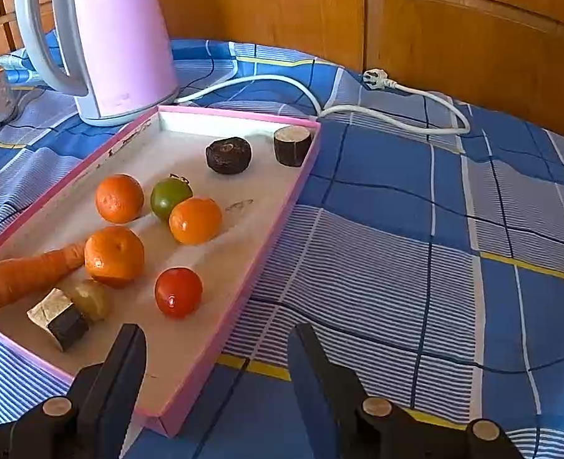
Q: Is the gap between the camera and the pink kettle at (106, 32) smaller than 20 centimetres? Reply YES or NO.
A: NO
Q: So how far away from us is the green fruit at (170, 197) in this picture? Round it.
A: 27 centimetres
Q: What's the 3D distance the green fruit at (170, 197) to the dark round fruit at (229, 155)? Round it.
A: 8 centimetres
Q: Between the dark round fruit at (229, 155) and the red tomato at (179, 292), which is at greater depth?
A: the dark round fruit
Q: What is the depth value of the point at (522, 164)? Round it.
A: 39 centimetres
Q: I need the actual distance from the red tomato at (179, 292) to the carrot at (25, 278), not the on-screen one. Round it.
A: 11 centimetres
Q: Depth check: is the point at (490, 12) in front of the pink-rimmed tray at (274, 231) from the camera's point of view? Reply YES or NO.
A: NO
